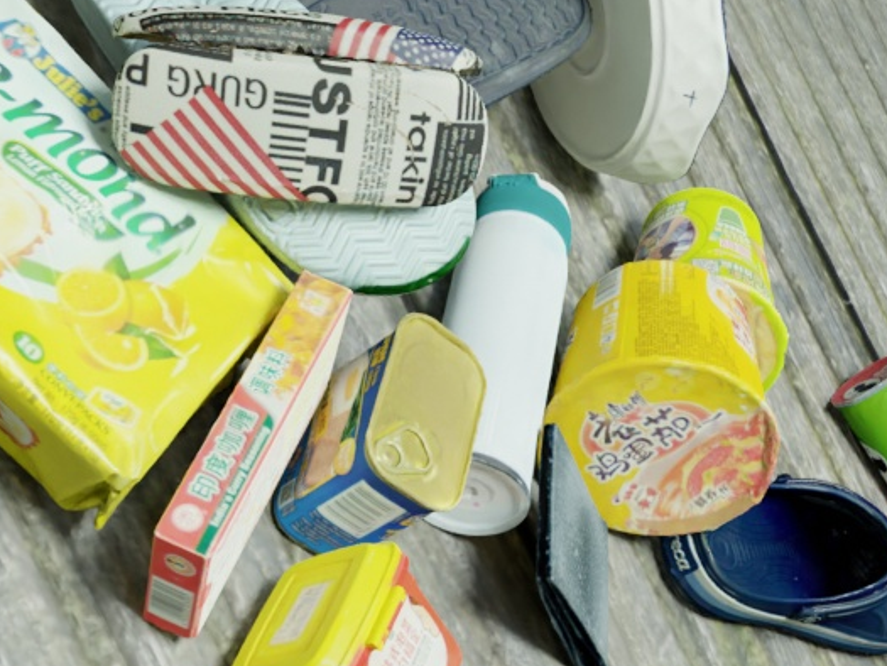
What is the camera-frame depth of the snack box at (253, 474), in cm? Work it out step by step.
Opposite edges: (334, 282), (155, 625)
True size across the line of sight ≈ 17.1 cm
Size in the image = sqrt((334 - 155)^2 + (625 - 282)^2) = 387 px
Focal length ≈ 1550 px
Depth = focal length * true size / size in the image = 1550 * 17.1 / 387 = 68.5 cm
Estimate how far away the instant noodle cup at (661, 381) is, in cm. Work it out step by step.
Opposite edges: (661, 259), (661, 537)
True size across the line of sight ≈ 16.1 cm
Size in the image = 537 - 259 = 278 px
Depth = focal length * true size / size in the image = 1550 * 16.1 / 278 = 89.8 cm
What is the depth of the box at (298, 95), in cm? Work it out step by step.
Opposite edges: (114, 90), (486, 123)
True size across the line of sight ≈ 16.6 cm
Size in the image = sqrt((486 - 114)^2 + (123 - 90)^2) = 373 px
Depth = focal length * true size / size in the image = 1550 * 16.6 / 373 = 69.0 cm
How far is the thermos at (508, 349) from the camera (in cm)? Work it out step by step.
Opposite edges: (524, 174), (467, 536)
True size across the line of sight ≈ 20.3 cm
Size in the image = sqrt((524 - 467)^2 + (536 - 174)^2) = 366 px
Depth = focal length * true size / size in the image = 1550 * 20.3 / 366 = 86.0 cm
